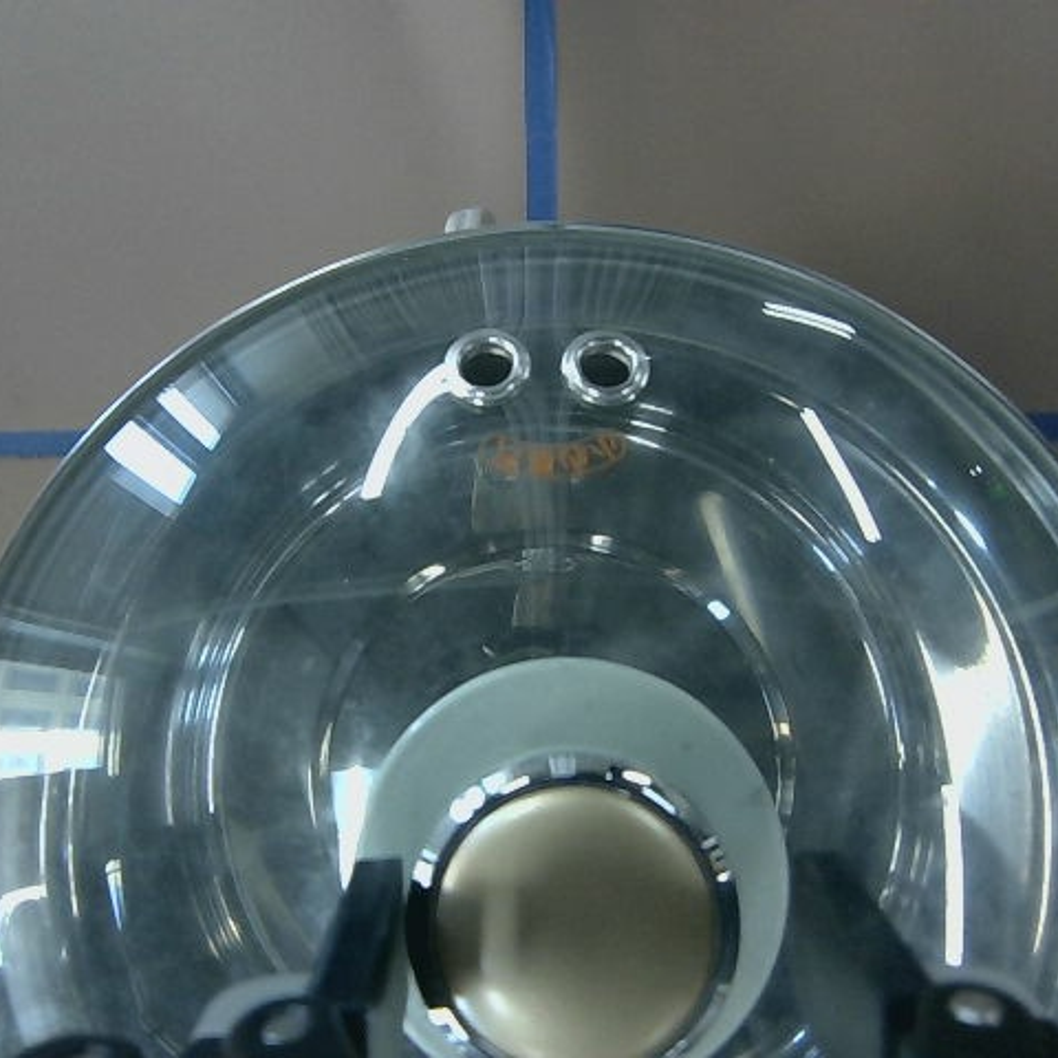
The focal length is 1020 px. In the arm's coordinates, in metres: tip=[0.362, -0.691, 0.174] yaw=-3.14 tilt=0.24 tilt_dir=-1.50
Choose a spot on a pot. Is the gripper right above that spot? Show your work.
Pot: pixel (598, 578)
Going straight down, the gripper lands at: (596, 905)
Gap right in the image ≈ 0.004 m
Gap up in the image ≈ 0.056 m
Image right, in the arm's axes = (cos(yaw), sin(yaw)) = (cos(-3.14), sin(-3.14)) = (-1.000, -0.002)
Image up, in the arm's axes = (-sin(yaw), cos(yaw)) = (0.002, -1.000)
Move = gap right · image right + gap up · image up = 0.004 · (-1.000, -0.002) + 0.056 · (0.002, -1.000) = (-0.004, -0.056) m
New position = tip + move = (0.362, -0.691) + (-0.004, -0.056) = (0.358, -0.747) m
Distance to move = √((-0.004)² + (-0.056)²) = 0.056 m
Lined up (within 0.02 m)? 0.056 ≥ 0.02, so no
